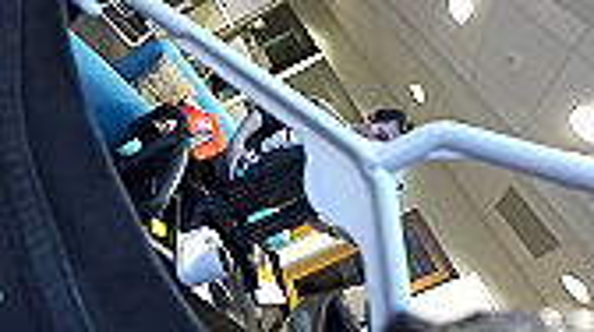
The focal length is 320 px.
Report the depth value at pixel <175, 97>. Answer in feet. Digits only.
5.7

